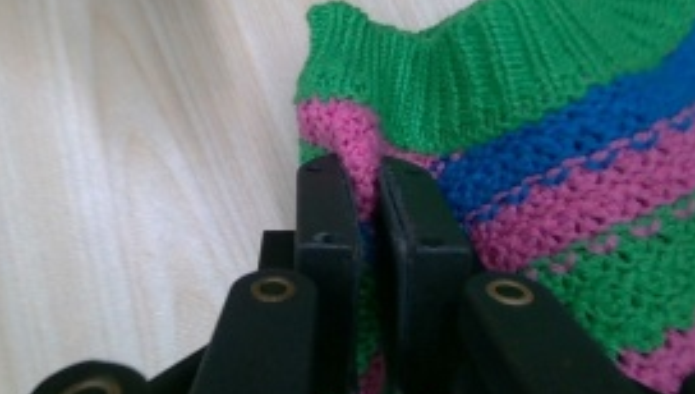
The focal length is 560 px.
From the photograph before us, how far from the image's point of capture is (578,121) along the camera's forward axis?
0.298ft

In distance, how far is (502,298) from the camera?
0.228 feet

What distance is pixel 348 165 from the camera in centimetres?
10.0

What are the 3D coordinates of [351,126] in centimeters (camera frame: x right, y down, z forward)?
(0.1, -1.3, 10.2)

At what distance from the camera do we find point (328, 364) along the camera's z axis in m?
0.08

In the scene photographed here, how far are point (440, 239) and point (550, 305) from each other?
0.01m

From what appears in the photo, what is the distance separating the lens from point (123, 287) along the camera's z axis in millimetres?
141

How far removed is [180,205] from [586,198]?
0.10 metres

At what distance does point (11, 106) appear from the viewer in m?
0.15

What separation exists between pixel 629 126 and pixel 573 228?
1.8cm

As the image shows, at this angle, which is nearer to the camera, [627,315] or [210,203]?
[627,315]

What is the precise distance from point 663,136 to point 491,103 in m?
0.03

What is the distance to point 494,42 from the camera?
10.0 cm

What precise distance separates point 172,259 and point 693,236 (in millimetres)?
111

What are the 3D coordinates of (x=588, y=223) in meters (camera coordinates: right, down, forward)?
(0.038, 0.004, 0.091)

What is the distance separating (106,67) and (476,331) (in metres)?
0.13

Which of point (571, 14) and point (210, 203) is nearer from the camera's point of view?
point (571, 14)

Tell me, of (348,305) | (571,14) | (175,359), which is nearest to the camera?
(348,305)

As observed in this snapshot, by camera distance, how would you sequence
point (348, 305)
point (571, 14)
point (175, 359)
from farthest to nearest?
point (175, 359)
point (571, 14)
point (348, 305)

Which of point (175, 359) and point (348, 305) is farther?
point (175, 359)

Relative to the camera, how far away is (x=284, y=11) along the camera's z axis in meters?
0.15

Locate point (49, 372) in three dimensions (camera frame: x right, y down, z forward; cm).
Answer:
(-7.6, 4.5, 13.9)

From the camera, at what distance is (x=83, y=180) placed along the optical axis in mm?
146
